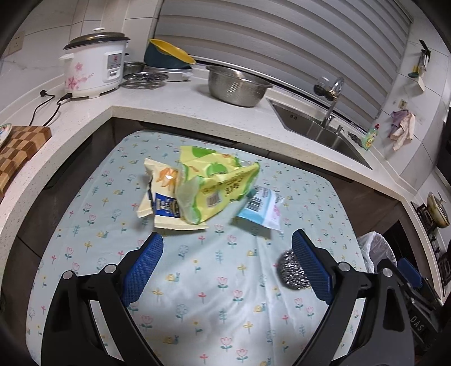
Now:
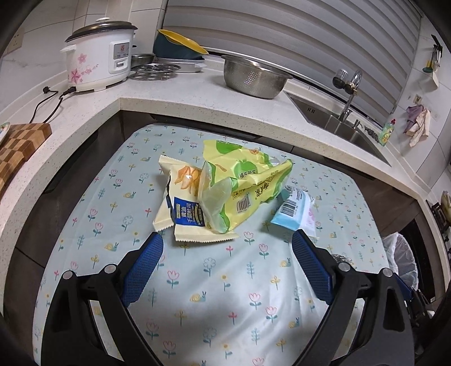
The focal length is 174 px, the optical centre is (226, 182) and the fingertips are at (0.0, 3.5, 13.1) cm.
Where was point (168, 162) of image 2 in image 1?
[152, 164]
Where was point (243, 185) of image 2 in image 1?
[210, 183]
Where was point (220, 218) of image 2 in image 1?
[192, 210]
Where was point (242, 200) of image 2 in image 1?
[212, 196]
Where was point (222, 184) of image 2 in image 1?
[192, 181]
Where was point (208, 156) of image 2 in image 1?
[185, 159]
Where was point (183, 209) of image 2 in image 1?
[162, 203]
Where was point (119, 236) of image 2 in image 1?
[109, 226]
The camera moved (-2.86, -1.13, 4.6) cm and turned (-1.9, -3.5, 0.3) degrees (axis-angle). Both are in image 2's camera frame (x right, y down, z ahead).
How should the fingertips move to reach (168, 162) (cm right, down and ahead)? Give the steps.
Match in image 1: (152, 164)
Lens distortion: small
Without the rotation = (152, 164) rotated by (1.9, 3.5, -0.3) degrees = (164, 159)
Parallax in x = 164 - 168 = -4 px, too small to triangulate
Depth by eye ≈ 25.5 cm
Right of the camera ≈ -8.8 cm
Down from the camera ≈ -3.1 cm
From the fingertips = (right, down, depth) - fingertips = (-8.8, -3.1, 25.5) - (0.0, 3.5, 13.1) = (-8.8, -6.6, 12.4) cm
Between the fingers? no
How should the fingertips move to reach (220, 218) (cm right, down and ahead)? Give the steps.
Match in image 1: (192, 210)
Lens distortion: too large to triangulate
Depth by eye ≈ 22.6 cm
Right of the camera = (x - centre x) * depth / focal length = (220 - 226) * 22.6 / 174 = -0.8 cm
Down from the camera = (y - centre y) * depth / focal length = (218 - 182) * 22.6 / 174 = 4.7 cm
From the fingertips = (right, down, depth) - fingertips = (-0.8, 4.7, 22.6) - (0.0, 3.5, 13.1) = (-0.8, 1.2, 9.5) cm
Between the fingers? no
